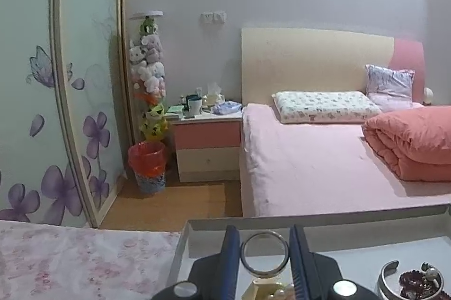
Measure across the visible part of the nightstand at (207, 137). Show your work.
Physical span ≈ 46.2 cm
Opposite edges: (206, 112), (209, 181)
Apparent span = √((209 − 206)² + (181 − 112)²) = 69 px
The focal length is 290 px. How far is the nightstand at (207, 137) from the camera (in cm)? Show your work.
Distance = focal length × physical span / apparent span = 290 × 46.2 / 69 = 194.2 cm
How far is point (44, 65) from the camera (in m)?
0.97
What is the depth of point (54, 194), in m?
1.07
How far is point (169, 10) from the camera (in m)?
1.78
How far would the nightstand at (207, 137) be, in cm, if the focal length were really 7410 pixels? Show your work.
Distance = focal length × physical span / apparent span = 7410 × 46.2 / 69 = 4961.5 cm
